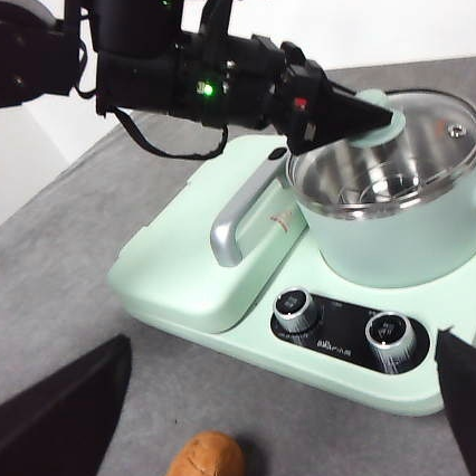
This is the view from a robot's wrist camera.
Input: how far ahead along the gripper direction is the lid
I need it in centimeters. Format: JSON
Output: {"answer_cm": 29.0}
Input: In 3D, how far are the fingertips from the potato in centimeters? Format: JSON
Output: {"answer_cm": 28.5}
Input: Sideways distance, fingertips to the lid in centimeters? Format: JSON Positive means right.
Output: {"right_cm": 9.8}
